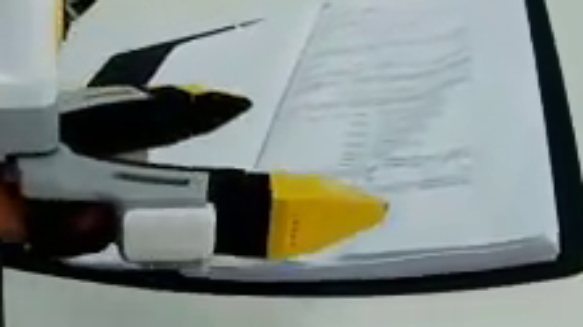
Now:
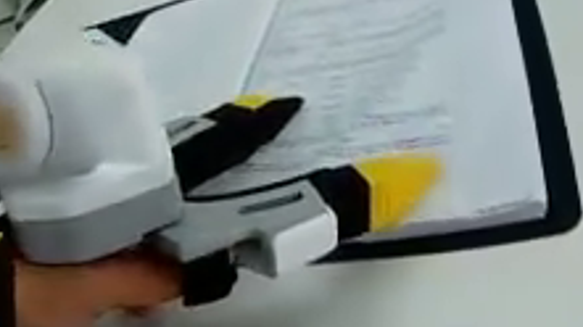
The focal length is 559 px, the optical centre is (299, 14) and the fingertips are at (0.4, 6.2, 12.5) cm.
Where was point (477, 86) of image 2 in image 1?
[498, 130]
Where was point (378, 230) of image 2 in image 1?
[398, 265]
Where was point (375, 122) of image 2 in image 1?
[399, 164]
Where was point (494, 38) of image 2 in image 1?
[515, 82]
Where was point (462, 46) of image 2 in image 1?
[486, 90]
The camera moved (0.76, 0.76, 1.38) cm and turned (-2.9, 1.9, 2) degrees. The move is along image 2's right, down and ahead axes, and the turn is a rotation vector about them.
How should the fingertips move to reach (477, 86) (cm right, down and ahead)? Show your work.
Same point in image 1: (498, 130)
Lens distortion: too large to triangulate
Depth by eye ≈ 28.6 cm
Right of the camera ≈ 9.5 cm
Down from the camera ≈ 3.8 cm
From the fingertips = (right, down, depth) - fingertips = (9.5, 3.8, 28.6) - (0.4, 6.2, 12.5) = (9.1, -2.4, 16.1) cm
Between the fingers? no
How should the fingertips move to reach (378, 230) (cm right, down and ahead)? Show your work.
Same point in image 1: (398, 265)
Lens distortion: too large to triangulate
Depth by eye ≈ 24.2 cm
Right of the camera ≈ 3.6 cm
Down from the camera ≈ 10.0 cm
From the fingertips = (right, down, depth) - fingertips = (3.6, 10.0, 24.2) - (0.4, 6.2, 12.5) = (3.2, 3.8, 11.7) cm
Between the fingers? no
